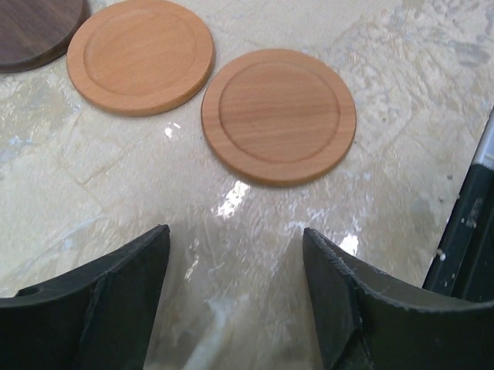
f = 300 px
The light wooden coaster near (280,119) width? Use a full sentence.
In reality, the light wooden coaster near (280,119) is 8.8 centimeters wide.
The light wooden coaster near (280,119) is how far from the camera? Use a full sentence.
The light wooden coaster near (280,119) sits 17.3 centimeters from the camera.
